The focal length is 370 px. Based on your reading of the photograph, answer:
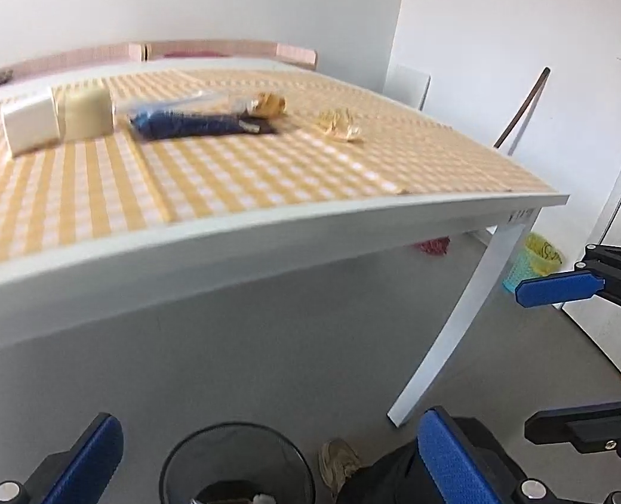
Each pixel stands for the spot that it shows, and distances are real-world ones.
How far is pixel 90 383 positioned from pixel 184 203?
91.6 cm

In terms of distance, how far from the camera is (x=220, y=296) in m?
1.253

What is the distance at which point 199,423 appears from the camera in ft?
2.747

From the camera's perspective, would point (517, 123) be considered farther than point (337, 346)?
Yes

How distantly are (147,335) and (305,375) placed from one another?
50.8 centimetres

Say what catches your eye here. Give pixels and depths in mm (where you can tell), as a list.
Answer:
- white table leg (457, 328): 723 mm
- blue wrapper (199, 123): 357 mm
- crumpled yellow paper (340, 124): 413 mm
- white box (30, 123): 281 mm
- teal basket (531, 265): 1455 mm
- black mesh wastebasket (182, 484)

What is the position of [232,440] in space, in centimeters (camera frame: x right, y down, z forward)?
(-14.5, 35.8, 62.3)

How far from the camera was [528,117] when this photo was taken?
156.6 centimetres

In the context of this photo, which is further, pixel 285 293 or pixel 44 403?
pixel 285 293

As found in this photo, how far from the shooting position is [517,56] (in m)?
1.504

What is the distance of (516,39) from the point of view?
4.831 feet

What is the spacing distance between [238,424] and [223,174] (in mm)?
487

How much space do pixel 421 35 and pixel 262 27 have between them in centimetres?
99.0

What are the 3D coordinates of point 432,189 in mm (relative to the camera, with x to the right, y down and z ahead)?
(116, -61, 335)

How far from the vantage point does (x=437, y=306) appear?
4.665 ft

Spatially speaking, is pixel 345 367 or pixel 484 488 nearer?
pixel 484 488

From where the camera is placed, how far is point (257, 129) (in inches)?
15.43

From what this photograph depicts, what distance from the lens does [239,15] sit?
1636 millimetres
